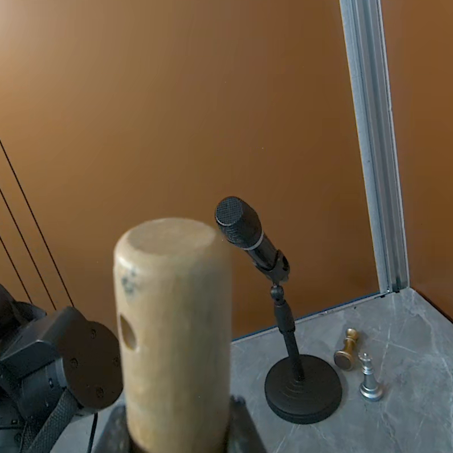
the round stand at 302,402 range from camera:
559 mm
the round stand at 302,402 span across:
111 mm
